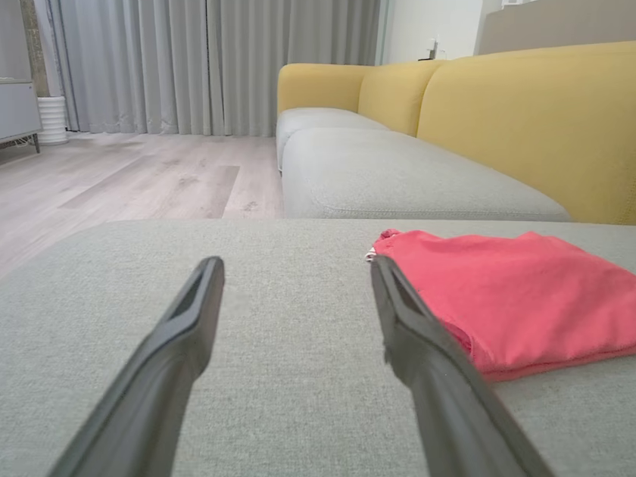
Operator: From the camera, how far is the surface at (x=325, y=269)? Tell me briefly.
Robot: The surface at (x=325, y=269) is at a depth of 359 mm.
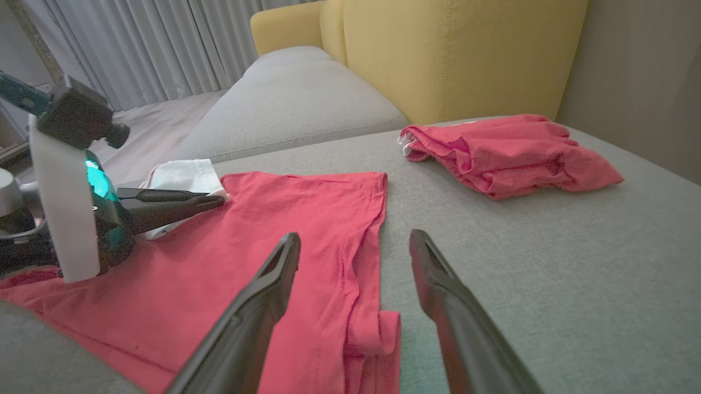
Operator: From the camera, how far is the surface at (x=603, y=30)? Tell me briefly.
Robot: The surface at (x=603, y=30) is at a depth of 461 mm.
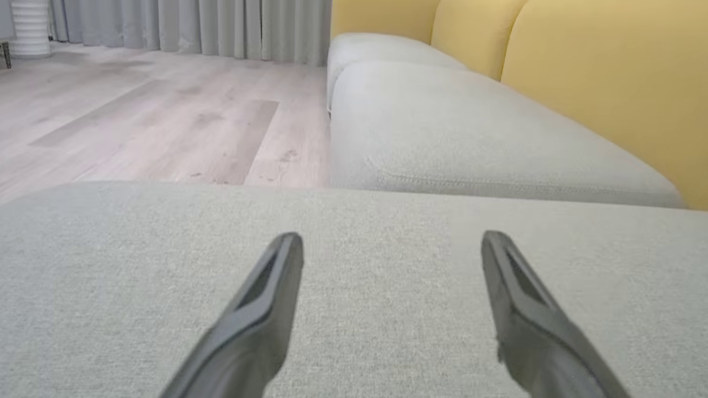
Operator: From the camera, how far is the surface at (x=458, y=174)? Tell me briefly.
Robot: The surface at (x=458, y=174) is at a depth of 642 mm.
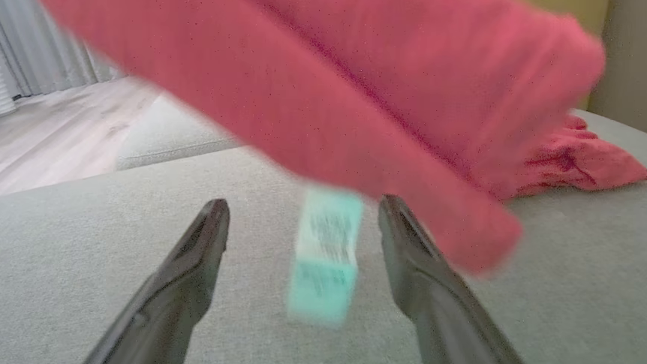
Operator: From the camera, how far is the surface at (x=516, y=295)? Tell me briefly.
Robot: The surface at (x=516, y=295) is at a depth of 224 mm.
